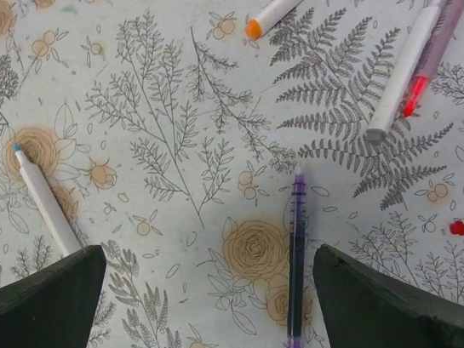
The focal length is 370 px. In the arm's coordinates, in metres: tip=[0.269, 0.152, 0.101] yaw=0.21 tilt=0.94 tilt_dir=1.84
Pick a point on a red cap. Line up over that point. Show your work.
Red cap: pixel (456, 227)
Spot straight below the gripper: (221, 244)
Offset right in the picture ≈ 0.148 m
Offset up in the picture ≈ 0.010 m
Picture right, in the arm's axes = (cos(yaw), sin(yaw)) = (cos(0.21), sin(0.21)) = (0.978, 0.208)
Picture up, in the arm's axes = (-sin(yaw), cos(yaw)) = (-0.208, 0.978)
Move = offset right × picture right + offset up × picture up = 0.148 × (0.978, 0.208) + 0.010 × (-0.208, 0.978) = (0.143, 0.041) m
Goal = tip + move = (0.269, 0.152) + (0.143, 0.041) = (0.412, 0.193) m
Distance to move = √(0.143² + 0.041²) = 0.149 m
Lined up already (within 0.02 m)? 0.149 ≥ 0.02, so no
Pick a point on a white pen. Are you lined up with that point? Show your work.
White pen: pixel (33, 178)
Spot straight below the gripper: (221, 244)
Offset right in the picture ≈ -0.128 m
Offset up in the picture ≈ 0.047 m
Picture right, in the arm's axes = (cos(yaw), sin(yaw)) = (cos(0.21), sin(0.21)) = (0.978, 0.208)
Picture up, in the arm's axes = (-sin(yaw), cos(yaw)) = (-0.208, 0.978)
Move = offset right × picture right + offset up × picture up = -0.128 × (0.978, 0.208) + 0.047 × (-0.208, 0.978) = (-0.135, 0.019) m
Goal = tip + move = (0.269, 0.152) + (-0.135, 0.019) = (0.134, 0.171) m
Distance to move = √((-0.135)² + 0.019²) = 0.136 m
Lined up (within 0.02 m)? 0.136 ≥ 0.02, so no
